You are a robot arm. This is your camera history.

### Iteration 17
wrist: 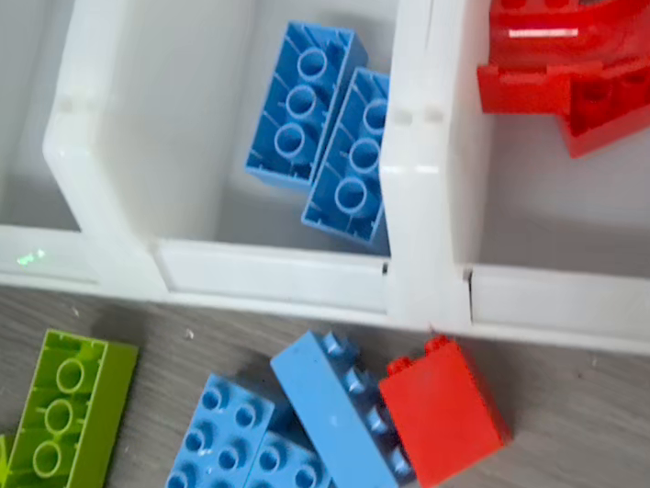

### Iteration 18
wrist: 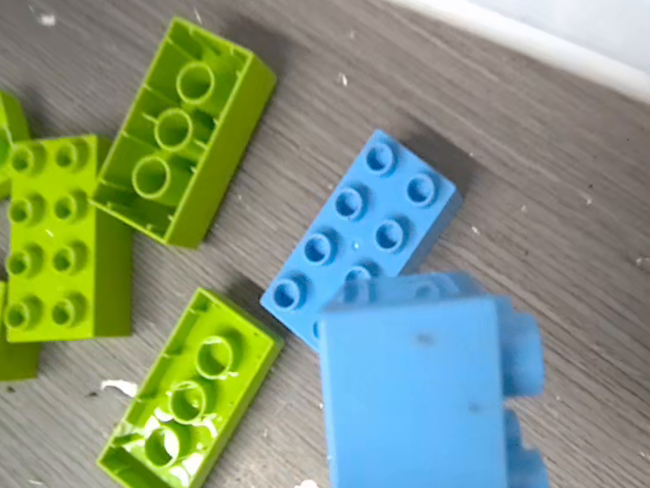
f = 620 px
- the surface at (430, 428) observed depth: 6.6 centimeters
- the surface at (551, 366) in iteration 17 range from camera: 22.5 centimeters
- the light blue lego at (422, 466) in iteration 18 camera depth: 6.6 centimeters
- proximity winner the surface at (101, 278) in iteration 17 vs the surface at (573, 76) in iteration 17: the surface at (573, 76) in iteration 17
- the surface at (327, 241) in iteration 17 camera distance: 27.1 centimeters
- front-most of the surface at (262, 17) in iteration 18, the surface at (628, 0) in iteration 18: the surface at (628, 0) in iteration 18
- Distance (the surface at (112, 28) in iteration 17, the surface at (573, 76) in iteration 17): 15.8 centimeters
